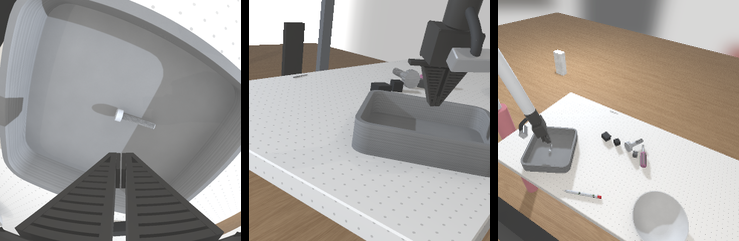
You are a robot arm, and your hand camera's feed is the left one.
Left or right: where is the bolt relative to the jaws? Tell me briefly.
Going by the photo, right.
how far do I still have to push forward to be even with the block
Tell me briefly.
99 mm more.
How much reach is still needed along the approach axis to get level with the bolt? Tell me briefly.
Something like 51 mm.
